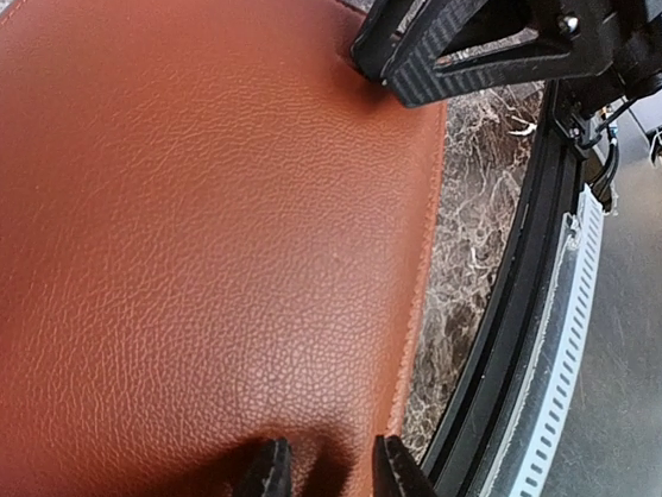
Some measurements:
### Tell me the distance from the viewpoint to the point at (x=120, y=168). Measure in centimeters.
9.5

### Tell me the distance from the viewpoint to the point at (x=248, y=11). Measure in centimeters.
12.8

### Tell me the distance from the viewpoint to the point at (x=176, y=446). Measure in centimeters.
8.4

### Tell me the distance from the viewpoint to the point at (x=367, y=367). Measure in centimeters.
11.2

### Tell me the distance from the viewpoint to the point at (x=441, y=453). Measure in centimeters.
21.6

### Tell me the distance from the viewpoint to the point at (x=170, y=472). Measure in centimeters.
8.1

